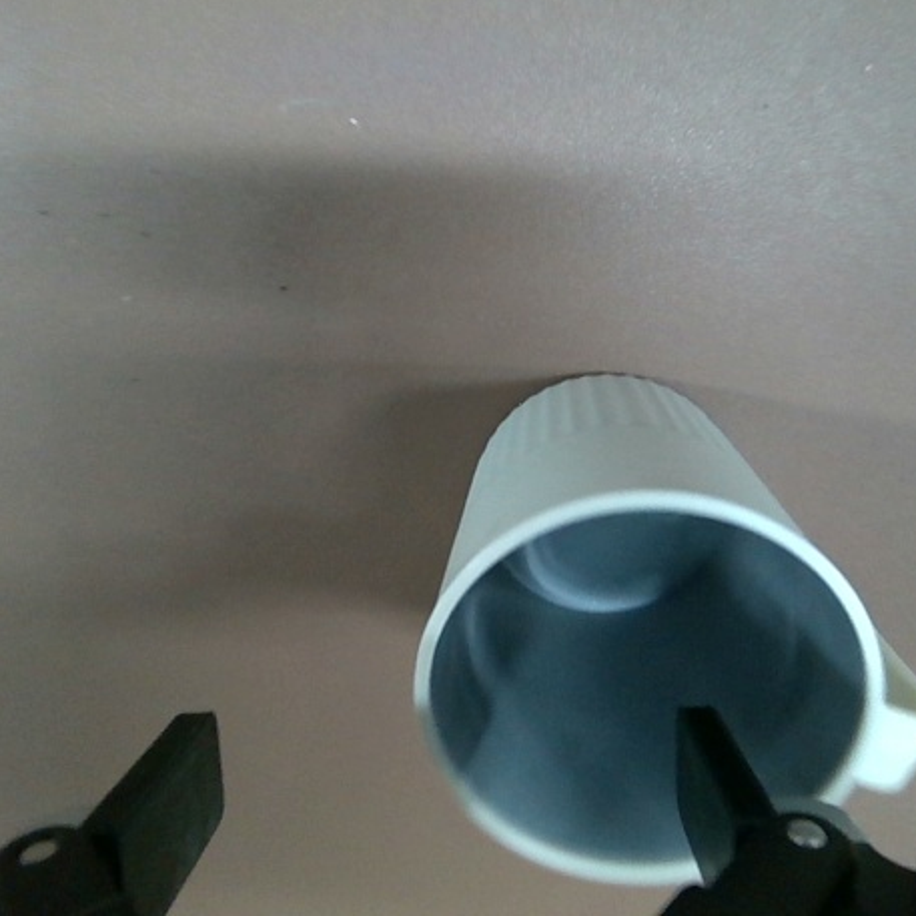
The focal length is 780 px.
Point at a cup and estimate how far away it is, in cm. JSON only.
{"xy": [632, 580], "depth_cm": 23.4}
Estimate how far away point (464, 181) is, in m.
0.20
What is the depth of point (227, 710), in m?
0.26
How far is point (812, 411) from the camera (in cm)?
21.6
